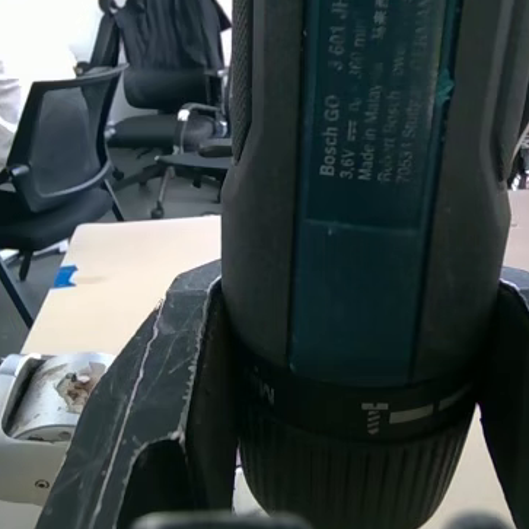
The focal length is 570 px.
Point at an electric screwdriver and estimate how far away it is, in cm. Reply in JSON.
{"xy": [383, 42], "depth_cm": 5.8}
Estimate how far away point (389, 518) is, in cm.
8.1
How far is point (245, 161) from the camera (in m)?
0.065
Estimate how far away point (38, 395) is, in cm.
24.4
